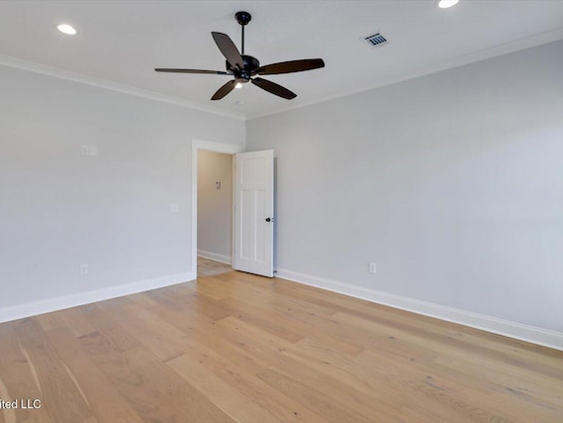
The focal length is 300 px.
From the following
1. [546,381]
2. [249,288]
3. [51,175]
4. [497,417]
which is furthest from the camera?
[249,288]

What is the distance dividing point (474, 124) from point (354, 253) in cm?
200

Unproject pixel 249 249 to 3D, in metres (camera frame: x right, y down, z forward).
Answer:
(-0.55, 0.65, 5.17)

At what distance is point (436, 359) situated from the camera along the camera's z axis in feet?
8.39

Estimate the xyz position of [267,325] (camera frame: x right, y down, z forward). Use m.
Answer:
(-0.15, 1.18, 3.11)

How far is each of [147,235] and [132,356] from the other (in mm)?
2025

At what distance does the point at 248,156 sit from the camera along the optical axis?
5.11 metres

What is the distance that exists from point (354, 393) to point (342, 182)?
8.90ft

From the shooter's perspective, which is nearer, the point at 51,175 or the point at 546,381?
the point at 546,381

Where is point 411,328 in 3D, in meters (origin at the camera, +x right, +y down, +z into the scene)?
(1.33, 1.21, 3.14)

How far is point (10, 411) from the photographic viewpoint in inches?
71.4

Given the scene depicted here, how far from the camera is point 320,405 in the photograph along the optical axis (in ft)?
6.40

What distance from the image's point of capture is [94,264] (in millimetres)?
3689

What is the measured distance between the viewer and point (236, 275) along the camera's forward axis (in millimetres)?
5013

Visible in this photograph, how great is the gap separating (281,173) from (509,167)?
296 centimetres

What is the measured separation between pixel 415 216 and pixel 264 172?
2.39 meters

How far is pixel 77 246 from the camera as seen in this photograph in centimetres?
354

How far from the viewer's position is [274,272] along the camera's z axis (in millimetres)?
5007

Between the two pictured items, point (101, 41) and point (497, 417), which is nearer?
point (497, 417)

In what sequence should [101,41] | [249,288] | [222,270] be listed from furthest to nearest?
1. [222,270]
2. [249,288]
3. [101,41]

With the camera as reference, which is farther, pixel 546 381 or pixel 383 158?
pixel 383 158

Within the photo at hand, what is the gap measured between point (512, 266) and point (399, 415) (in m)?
2.01

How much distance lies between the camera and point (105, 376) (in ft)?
7.16
